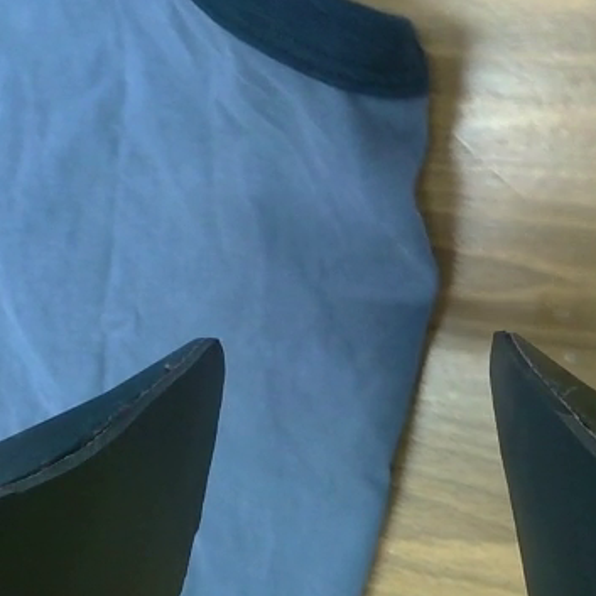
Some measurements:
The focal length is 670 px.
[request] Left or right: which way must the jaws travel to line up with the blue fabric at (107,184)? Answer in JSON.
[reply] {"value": "left"}
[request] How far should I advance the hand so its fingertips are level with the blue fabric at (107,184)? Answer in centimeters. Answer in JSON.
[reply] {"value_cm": 8}
